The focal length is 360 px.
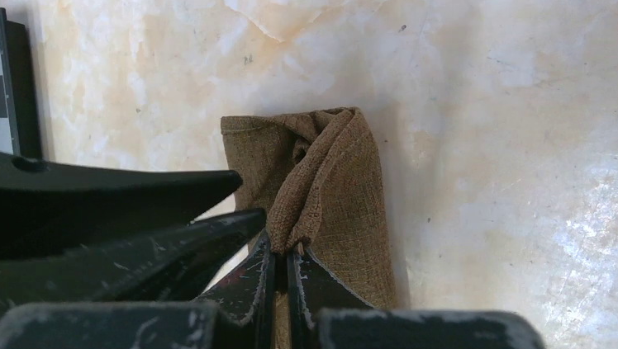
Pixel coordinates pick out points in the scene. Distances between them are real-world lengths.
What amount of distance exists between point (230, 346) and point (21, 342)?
2.0cm

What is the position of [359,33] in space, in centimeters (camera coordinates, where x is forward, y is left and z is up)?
(17.8, -2.5, 6.9)

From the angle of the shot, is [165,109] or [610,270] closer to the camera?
[610,270]

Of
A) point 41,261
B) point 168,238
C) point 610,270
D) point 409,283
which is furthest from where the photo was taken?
point 409,283

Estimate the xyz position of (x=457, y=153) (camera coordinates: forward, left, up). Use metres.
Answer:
(0.165, -0.067, 0.009)

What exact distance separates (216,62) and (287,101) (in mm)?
55

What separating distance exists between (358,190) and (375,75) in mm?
58

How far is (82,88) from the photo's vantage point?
0.278 metres

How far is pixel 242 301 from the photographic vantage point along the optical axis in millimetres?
74

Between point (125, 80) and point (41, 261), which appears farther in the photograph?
point (125, 80)

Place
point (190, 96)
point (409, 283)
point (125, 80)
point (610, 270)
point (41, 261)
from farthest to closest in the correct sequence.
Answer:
point (125, 80), point (190, 96), point (409, 283), point (610, 270), point (41, 261)

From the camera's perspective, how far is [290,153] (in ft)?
0.588

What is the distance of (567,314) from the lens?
15.3cm

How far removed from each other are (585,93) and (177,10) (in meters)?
0.221

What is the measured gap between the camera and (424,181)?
0.567 ft

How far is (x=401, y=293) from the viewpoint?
184mm

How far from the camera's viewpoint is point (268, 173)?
0.601 ft

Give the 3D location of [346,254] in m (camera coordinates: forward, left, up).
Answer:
(0.167, -0.017, -0.037)

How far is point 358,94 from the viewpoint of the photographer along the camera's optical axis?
181 mm

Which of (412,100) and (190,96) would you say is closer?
(412,100)

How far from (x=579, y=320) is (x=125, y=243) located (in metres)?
0.180

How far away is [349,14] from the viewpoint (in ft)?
0.586

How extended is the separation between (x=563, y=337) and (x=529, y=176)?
7.1cm
